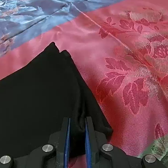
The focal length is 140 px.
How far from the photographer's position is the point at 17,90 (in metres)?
0.160

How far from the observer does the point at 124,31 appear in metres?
0.182

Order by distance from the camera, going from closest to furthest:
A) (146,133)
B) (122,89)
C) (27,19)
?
(146,133) < (122,89) < (27,19)

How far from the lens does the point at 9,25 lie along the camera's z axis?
28.5 centimetres

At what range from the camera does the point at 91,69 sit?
0.156 m

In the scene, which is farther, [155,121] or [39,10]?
[39,10]

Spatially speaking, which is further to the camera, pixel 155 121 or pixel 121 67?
pixel 121 67

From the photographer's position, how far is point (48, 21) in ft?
0.798

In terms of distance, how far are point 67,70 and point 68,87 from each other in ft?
0.073

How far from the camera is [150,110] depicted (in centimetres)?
11.3

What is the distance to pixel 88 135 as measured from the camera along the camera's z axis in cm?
8.8

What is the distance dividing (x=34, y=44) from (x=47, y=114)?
0.435 ft

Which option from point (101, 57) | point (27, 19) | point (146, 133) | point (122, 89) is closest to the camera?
point (146, 133)

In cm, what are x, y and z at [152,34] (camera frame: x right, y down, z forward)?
(9.6, -6.7, 16.5)

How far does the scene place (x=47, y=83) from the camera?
151mm

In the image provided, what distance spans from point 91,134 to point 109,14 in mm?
204

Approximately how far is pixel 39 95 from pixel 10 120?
0.047m

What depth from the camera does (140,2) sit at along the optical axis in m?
0.221

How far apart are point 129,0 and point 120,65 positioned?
0.180m

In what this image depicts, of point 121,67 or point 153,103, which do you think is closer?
point 153,103

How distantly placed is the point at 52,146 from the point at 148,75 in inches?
4.32

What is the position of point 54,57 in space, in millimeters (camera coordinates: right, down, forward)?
(-37, -33, 166)

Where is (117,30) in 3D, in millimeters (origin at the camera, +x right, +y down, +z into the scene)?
(50, -77, 185)
